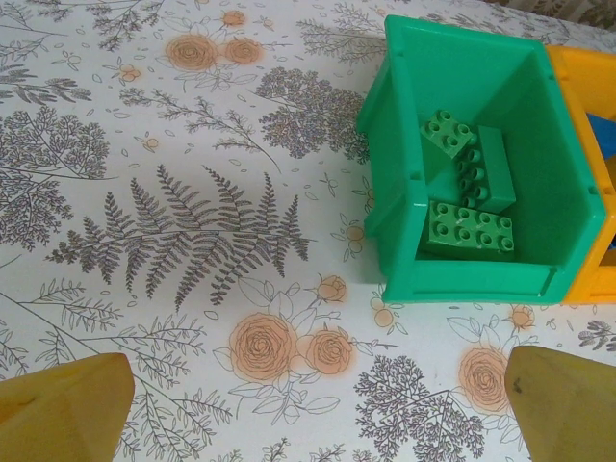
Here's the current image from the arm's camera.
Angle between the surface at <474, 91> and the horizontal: 88 degrees
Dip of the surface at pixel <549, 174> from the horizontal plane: 90 degrees
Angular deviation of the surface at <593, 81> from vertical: 4 degrees
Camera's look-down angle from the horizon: 64 degrees
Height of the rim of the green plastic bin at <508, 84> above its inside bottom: 7.6 centimeters
